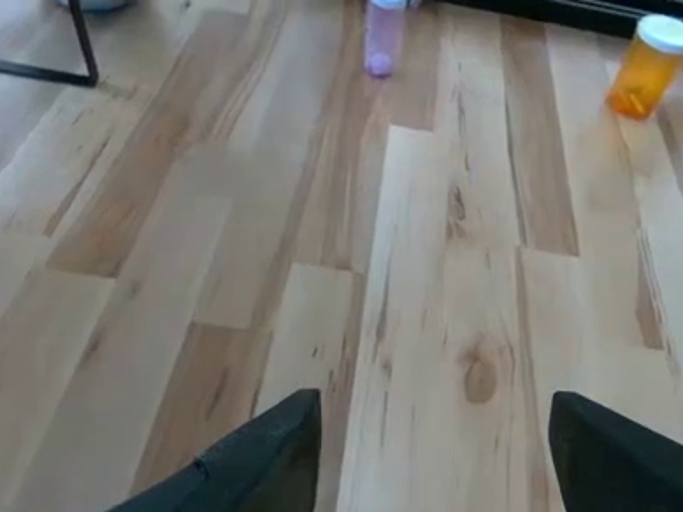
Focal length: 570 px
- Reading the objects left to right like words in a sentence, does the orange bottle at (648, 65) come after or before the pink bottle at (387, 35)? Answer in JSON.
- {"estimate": "after"}
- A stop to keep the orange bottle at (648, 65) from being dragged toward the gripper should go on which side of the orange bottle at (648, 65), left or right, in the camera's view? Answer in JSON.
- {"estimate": "left"}
